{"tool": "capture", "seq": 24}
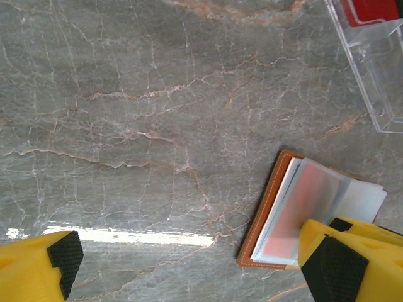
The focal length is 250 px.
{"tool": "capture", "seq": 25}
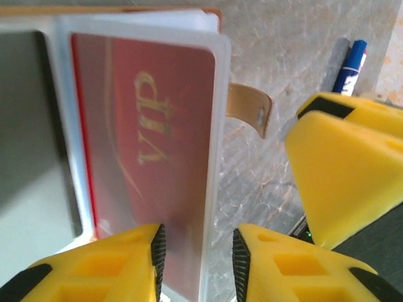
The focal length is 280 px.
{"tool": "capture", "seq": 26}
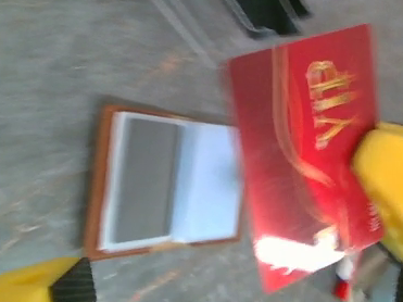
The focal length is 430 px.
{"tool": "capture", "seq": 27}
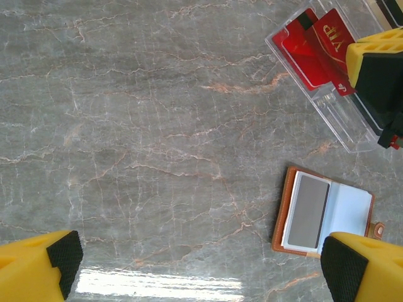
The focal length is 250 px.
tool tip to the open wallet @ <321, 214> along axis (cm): 18.3
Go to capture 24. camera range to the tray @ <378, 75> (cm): 22.2
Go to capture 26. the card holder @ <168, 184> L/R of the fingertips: left
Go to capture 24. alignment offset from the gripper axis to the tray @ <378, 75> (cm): right 15.9 and up 3.7
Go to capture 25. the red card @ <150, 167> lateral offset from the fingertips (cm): left 1.6
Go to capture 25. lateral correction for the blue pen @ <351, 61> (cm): right 17.3
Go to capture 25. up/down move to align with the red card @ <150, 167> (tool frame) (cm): up 2.3
